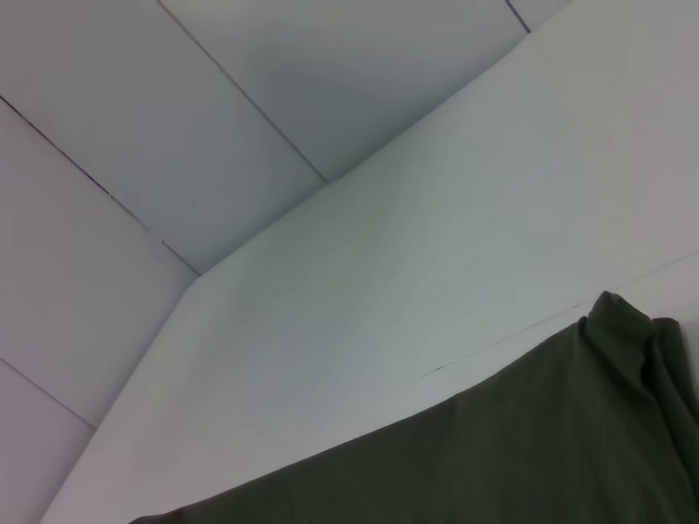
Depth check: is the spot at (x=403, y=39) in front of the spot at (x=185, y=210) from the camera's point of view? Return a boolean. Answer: True
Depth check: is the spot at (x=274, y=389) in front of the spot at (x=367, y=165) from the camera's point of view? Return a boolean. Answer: True
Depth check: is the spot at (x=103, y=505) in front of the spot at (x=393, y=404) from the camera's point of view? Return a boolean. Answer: False
